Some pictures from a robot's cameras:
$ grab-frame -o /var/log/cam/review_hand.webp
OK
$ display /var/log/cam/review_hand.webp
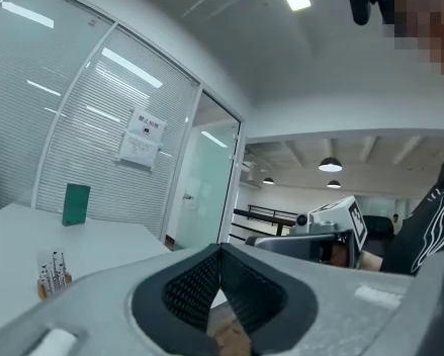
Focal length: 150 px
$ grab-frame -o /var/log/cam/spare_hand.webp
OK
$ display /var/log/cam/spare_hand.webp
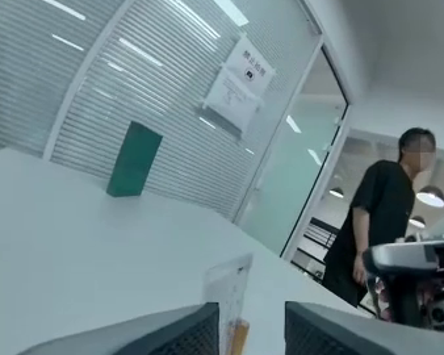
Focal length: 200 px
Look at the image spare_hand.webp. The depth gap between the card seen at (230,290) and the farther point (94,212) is 0.31m.
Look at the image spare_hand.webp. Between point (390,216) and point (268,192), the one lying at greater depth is point (268,192).
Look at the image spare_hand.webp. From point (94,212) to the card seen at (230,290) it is 0.46m.
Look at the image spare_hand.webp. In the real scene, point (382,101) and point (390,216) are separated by 1.71m, point to point.
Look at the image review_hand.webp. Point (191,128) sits 1.62m from the camera.
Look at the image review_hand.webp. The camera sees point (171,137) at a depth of 1.47m.
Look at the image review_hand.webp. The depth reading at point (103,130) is 0.99m.
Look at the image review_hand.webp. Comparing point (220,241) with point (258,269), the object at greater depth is point (220,241).
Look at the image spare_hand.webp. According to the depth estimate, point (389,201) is 0.94m from the camera.
